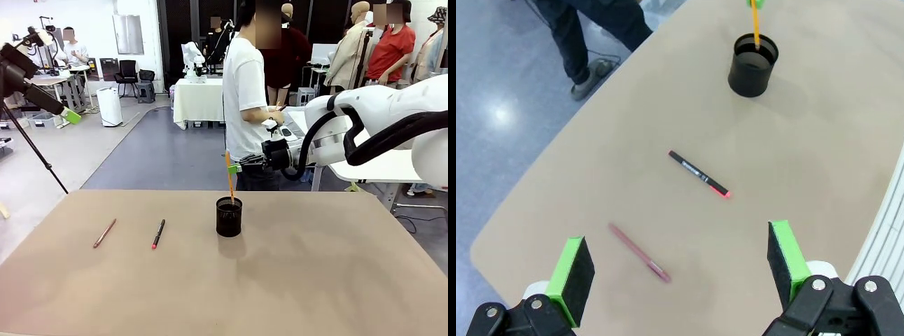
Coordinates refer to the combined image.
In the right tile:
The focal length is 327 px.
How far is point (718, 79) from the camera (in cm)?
65.8
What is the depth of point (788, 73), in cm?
65.7
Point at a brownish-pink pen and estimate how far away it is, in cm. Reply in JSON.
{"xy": [641, 252], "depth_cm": 53.2}
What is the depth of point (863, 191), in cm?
55.3
